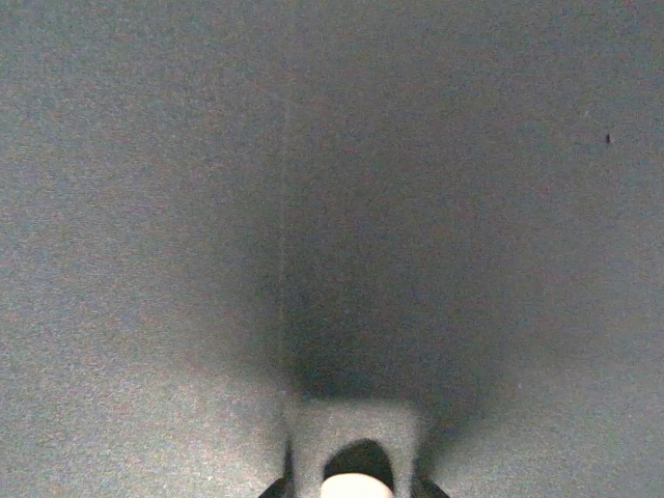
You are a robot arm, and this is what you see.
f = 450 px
point (404, 106) range from camera - 3.8 inches
lens-to-point (306, 332) distance - 4.1 inches
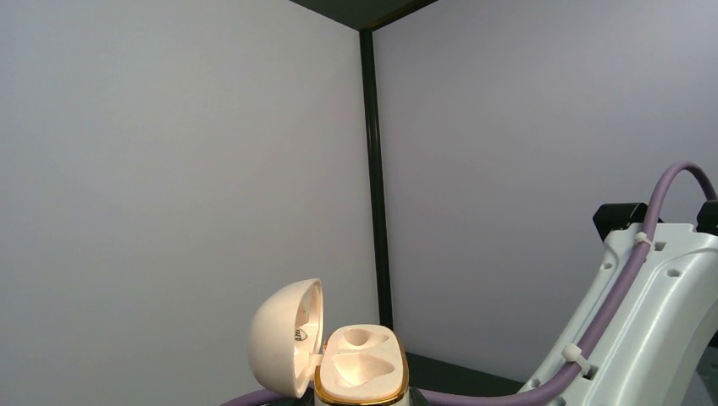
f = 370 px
point (582, 184) range from camera - 28.2 inches
lens-to-point (454, 22) distance - 34.9 inches
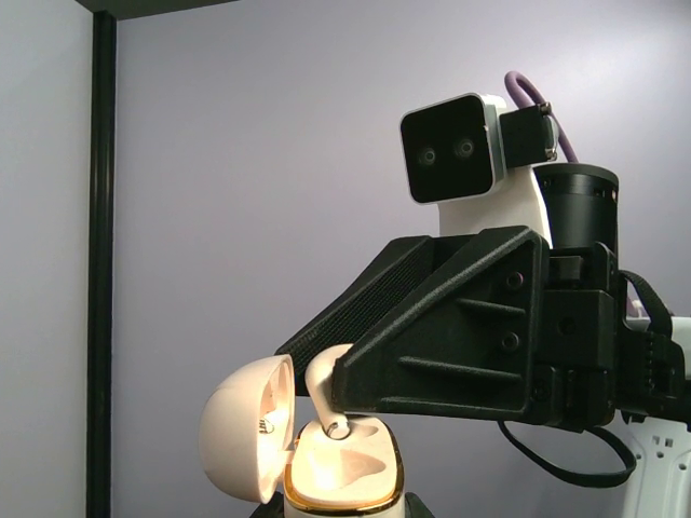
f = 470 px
point (469, 31) range from camera - 27.2 inches
lens-to-point (293, 204) distance - 29.3 inches
